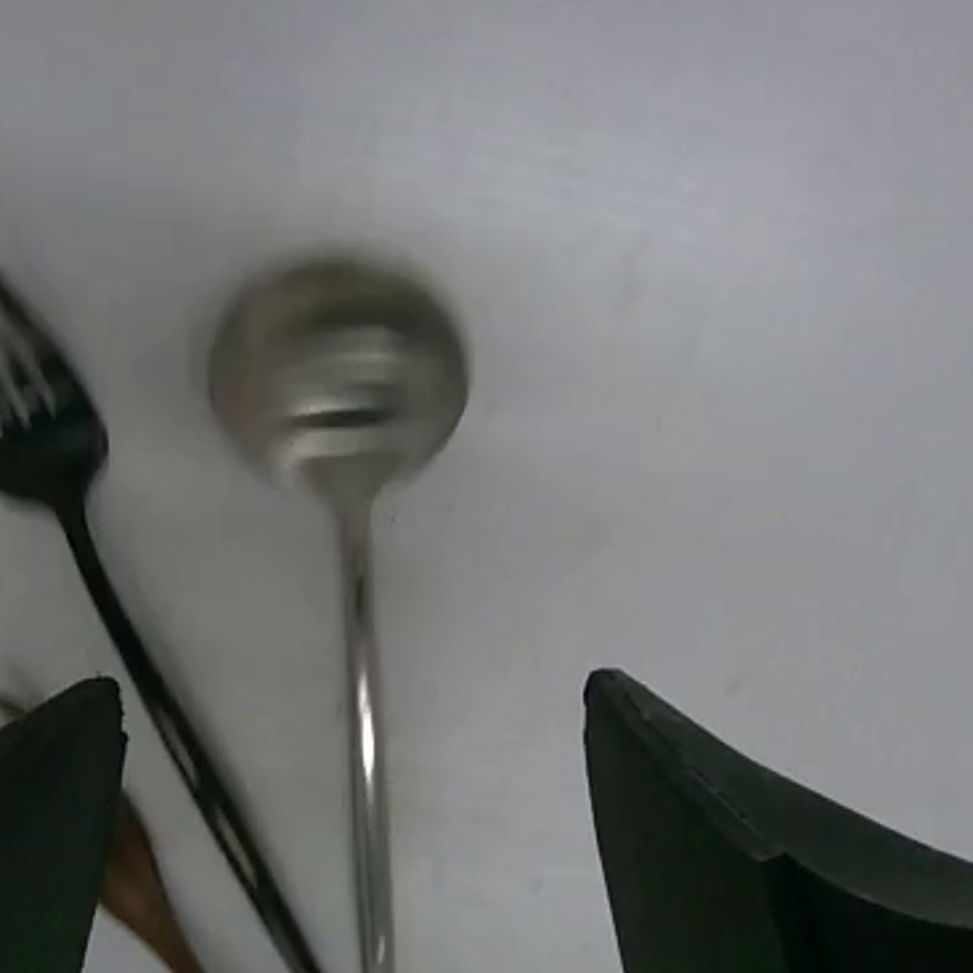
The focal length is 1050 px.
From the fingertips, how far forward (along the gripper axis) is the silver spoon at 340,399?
The silver spoon at 340,399: 2.7 in.
